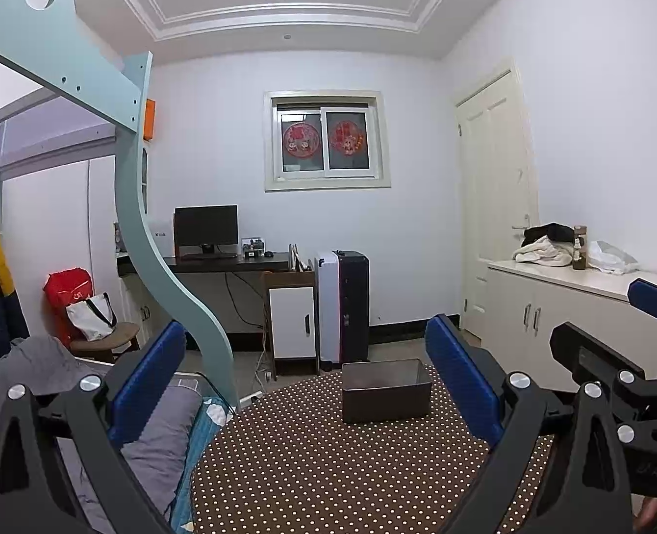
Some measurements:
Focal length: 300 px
Question: Depth to pixel (322, 358), please. (Unit: m) No need to be exact. Number only.
Answer: 2.0

Question: Answer this for the image: pixel (485, 257) closer to the camera than pixel (361, 270)? True or false?
Answer: false

Question: Does the gap between the lens and pixel (339, 104) exceed 1 m? True or false?
Answer: true

Question: I want to know how far pixel (192, 358) is from the camera. (Unit: m) No need to be exact. Number only.
Answer: 2.1

Question: Between pixel (339, 104) and pixel (361, 270), what's the distance in m? No need to be exact. Number only.
Answer: 1.5

